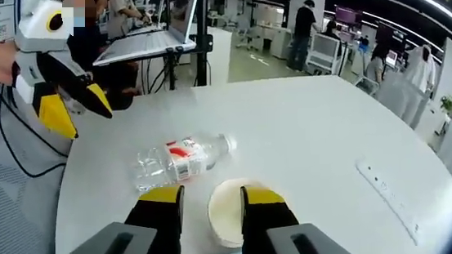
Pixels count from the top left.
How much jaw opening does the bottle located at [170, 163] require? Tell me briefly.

The width across the bottle located at [170, 163] works out to 0.057 m.

